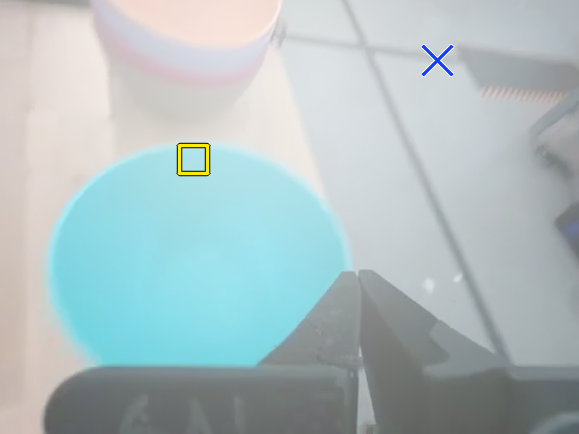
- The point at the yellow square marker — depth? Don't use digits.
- twenty-four centimetres
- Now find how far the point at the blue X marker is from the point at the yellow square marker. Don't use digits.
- two hundred sixty-five centimetres
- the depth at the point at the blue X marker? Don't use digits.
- two hundred forty-eight centimetres
